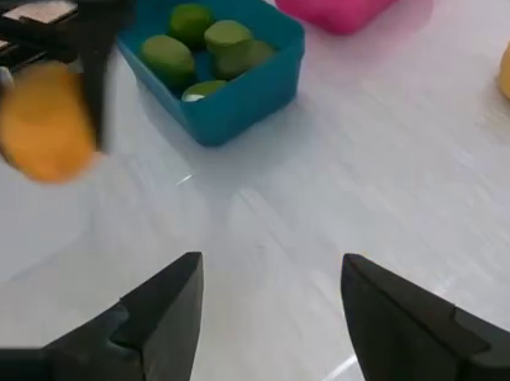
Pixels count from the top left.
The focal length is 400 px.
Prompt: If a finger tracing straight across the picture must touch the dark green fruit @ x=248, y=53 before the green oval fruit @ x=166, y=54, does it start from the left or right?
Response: Right

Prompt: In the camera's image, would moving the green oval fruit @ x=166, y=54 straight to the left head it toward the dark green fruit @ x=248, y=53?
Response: No

